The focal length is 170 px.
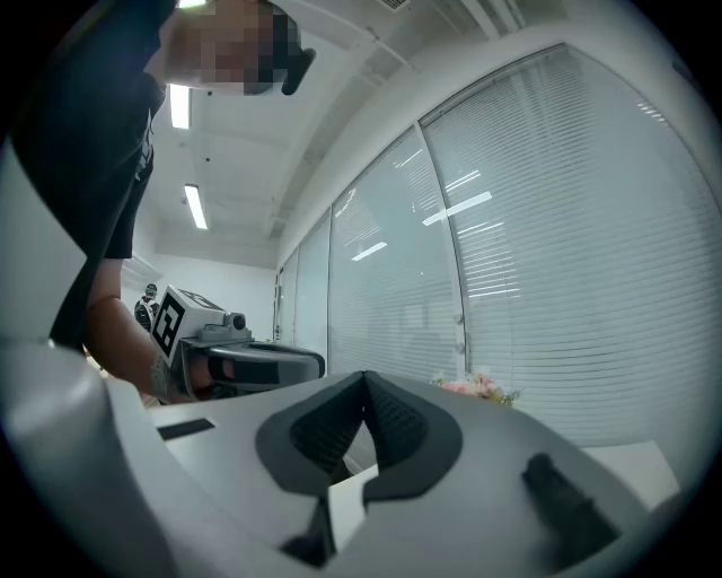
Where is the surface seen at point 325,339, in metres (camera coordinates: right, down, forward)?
(-0.326, 0.461, 1.463)

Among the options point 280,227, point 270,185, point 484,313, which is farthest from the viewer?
point 280,227

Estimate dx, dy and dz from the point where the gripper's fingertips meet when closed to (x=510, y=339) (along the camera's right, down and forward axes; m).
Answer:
(0.492, 0.116, 0.334)

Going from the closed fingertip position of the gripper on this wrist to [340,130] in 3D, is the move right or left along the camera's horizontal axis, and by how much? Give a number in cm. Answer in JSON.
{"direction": "left", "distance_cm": 27.5}

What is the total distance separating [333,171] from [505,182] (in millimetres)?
1829

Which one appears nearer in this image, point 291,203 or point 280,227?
point 291,203

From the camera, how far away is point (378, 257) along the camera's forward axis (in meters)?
1.018

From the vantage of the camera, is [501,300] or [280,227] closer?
[501,300]

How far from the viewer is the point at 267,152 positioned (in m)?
1.894

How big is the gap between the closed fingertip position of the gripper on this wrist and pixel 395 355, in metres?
0.796

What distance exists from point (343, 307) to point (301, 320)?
0.994 m

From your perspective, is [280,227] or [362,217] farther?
[280,227]

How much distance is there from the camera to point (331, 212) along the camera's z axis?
166.2 cm

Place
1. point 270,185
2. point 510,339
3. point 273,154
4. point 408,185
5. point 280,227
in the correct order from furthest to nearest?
point 280,227 > point 270,185 > point 273,154 > point 408,185 > point 510,339

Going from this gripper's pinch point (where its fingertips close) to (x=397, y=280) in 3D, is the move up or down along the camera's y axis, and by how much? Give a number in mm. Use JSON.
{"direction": "up", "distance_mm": 89}

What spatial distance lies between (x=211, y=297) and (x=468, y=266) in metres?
4.482

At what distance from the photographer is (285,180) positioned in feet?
7.681

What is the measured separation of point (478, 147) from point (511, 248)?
1.652ft

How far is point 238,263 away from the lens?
347.8 centimetres

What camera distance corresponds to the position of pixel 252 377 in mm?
107

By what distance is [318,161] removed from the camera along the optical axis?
7.166 ft

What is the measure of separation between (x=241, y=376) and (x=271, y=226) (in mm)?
4091

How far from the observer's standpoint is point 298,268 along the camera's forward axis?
7.792 ft

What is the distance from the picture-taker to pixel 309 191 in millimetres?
2405

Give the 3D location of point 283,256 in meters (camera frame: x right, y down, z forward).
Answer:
(-1.565, -0.613, 3.203)

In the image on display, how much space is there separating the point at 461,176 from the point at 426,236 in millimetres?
323

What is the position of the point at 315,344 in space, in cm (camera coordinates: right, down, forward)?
(-46.8, 57.5, 162.6)
